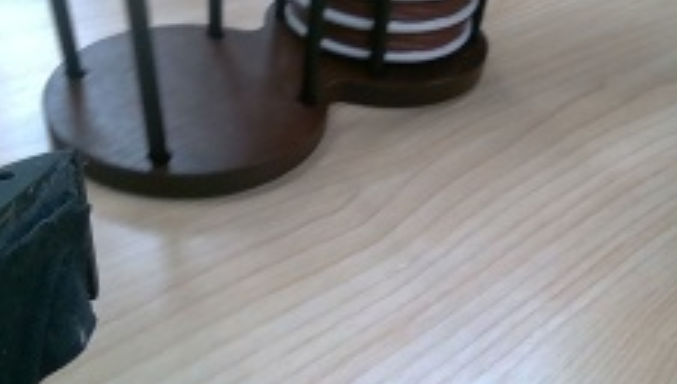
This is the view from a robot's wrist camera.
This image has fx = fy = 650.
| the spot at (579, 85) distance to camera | 30.7 centimetres |
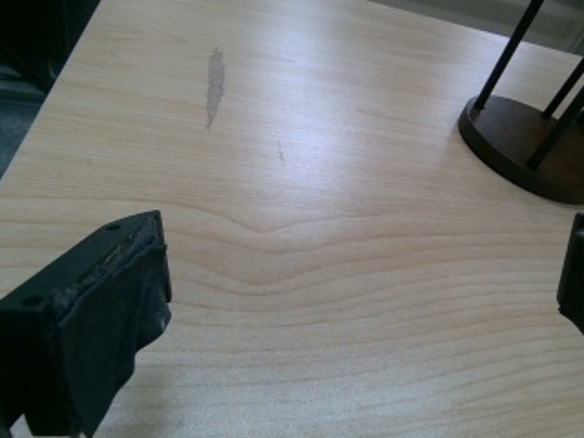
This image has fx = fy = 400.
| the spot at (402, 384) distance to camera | 12.6 centimetres |
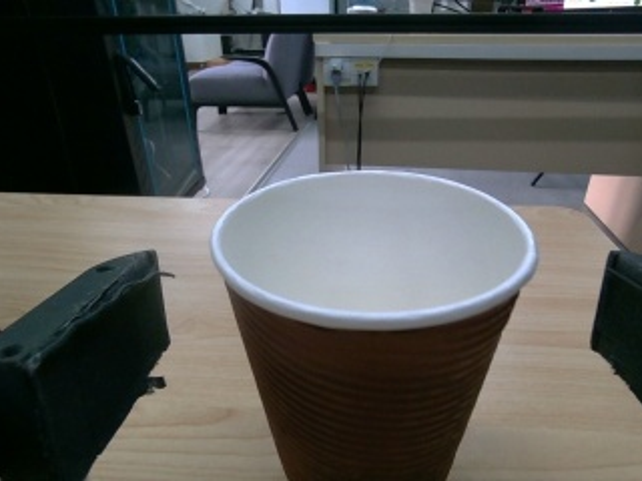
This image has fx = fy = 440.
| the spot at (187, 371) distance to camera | 22.6 centimetres |
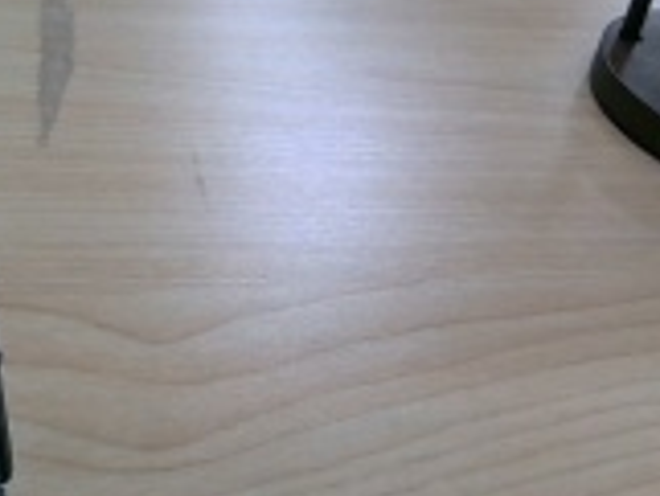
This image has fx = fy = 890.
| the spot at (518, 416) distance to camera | 16.9 centimetres |
